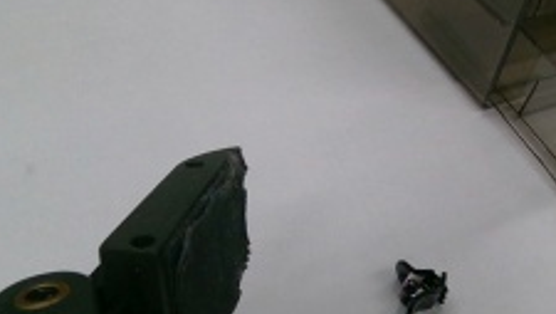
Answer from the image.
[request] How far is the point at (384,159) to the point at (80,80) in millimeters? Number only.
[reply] 104
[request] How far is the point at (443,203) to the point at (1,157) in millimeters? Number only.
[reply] 130
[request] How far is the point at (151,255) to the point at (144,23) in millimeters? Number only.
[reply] 165
